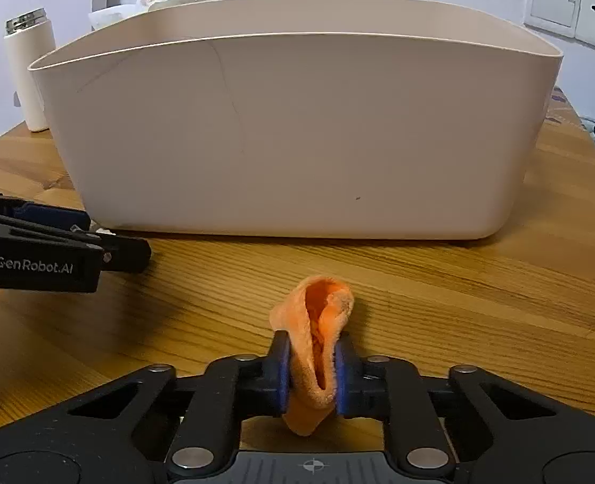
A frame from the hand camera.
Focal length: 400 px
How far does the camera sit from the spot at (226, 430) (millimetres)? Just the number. 65
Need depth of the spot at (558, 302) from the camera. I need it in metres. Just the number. 0.181
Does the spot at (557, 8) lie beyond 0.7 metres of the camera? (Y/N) N
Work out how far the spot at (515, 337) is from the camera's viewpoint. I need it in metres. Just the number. 0.167
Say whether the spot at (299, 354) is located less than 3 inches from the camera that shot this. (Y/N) N
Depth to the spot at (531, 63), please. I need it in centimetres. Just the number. 13.7
